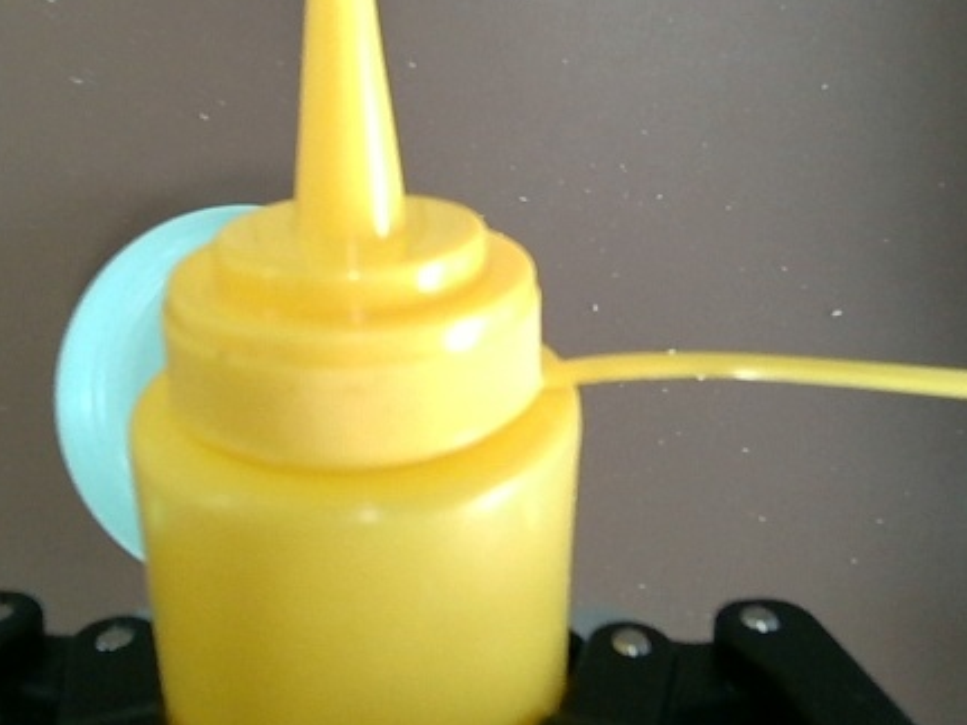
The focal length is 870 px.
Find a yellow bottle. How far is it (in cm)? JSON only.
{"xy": [357, 450], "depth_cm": 7.6}
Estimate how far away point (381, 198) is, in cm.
8.5
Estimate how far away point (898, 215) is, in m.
0.450
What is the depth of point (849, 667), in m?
0.093
